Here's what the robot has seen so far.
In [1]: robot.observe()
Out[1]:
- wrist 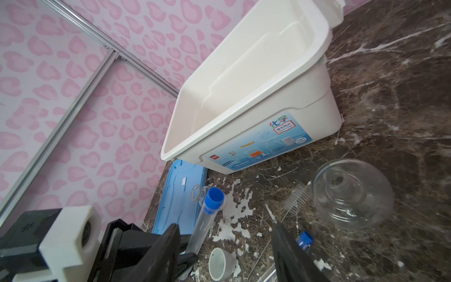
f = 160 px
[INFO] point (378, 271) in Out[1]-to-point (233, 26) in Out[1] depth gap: 31.9 cm
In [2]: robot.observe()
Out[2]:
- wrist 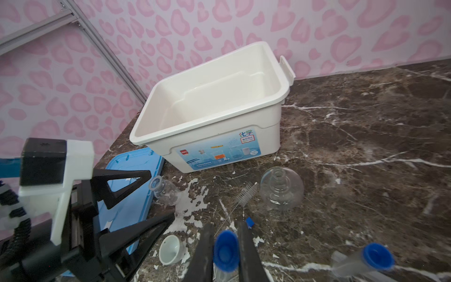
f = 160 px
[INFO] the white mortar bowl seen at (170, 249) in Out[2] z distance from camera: 31.1 cm
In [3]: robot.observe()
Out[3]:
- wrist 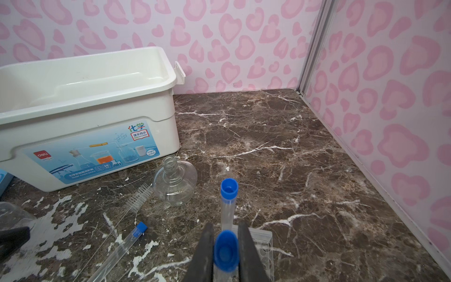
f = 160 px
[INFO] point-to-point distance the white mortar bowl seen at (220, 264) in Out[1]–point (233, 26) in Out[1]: 58.7 cm
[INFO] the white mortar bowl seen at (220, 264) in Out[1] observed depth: 29.3 cm
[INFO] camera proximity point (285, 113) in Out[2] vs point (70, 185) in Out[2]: Point (70, 185) in Out[2]
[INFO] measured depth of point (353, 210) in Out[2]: 27.2 cm
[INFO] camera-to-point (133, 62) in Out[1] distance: 73.5 cm
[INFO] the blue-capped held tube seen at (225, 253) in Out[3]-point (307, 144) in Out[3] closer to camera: The blue-capped held tube seen at (225, 253) in Out[3]
